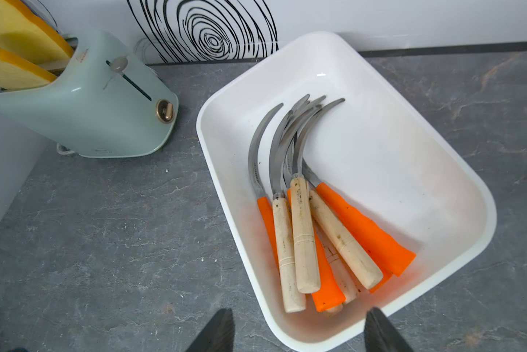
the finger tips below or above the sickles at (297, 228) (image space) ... Below.
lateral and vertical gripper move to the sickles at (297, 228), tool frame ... 0.4 centimeters left, 7.6 centimeters down.
